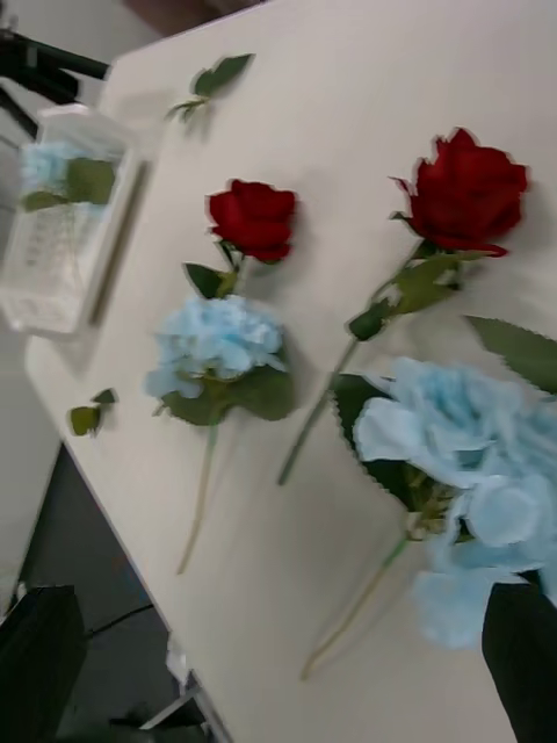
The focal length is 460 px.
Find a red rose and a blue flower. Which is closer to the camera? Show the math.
Red rose: at (467, 194), depth ≈ 26.9 cm
Blue flower: at (231, 337), depth ≈ 41.2 cm
Comparison: 26.9 < 41.2
Closer to the camera: red rose
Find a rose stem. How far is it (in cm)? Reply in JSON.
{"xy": [283, 473], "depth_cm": 42.0}
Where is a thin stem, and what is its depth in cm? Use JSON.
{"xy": [306, 671], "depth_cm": 36.8}
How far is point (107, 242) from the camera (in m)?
0.750
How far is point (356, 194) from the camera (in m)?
0.412
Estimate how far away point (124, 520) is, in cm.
62.3
